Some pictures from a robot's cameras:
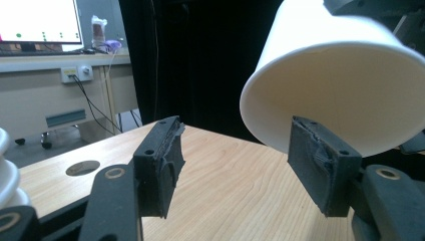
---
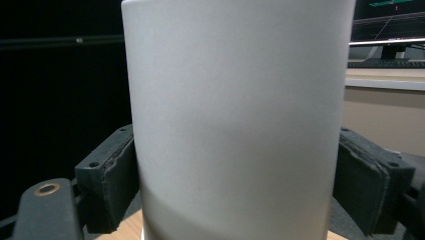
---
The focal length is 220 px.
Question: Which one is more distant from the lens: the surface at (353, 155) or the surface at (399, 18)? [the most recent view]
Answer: the surface at (399, 18)

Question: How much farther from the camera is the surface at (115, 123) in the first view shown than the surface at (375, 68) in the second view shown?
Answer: 28.0 cm

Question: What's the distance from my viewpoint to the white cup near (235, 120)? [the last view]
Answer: 5.5 cm

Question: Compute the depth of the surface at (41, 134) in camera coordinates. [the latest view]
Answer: 107.7 cm

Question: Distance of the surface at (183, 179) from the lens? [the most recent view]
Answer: 6.3 cm

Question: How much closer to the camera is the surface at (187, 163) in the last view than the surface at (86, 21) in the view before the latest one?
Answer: 169.9 cm

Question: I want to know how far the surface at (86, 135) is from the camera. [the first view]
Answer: 180.4 cm

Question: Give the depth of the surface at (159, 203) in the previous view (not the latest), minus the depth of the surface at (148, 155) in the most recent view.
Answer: 2.4 cm

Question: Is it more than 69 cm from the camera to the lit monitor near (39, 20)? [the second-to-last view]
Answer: yes

